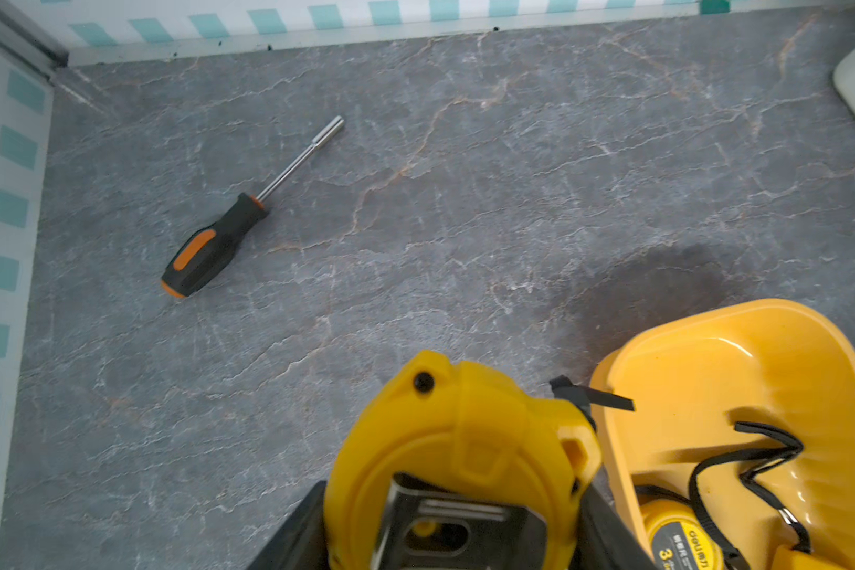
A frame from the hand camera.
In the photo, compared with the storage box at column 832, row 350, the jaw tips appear lower.
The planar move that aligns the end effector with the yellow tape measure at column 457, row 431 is 2 millimetres right and 34 millimetres up.
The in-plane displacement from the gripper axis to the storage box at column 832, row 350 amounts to 247 millimetres right and 38 millimetres down.
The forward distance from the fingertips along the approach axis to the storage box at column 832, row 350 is 126 millimetres.
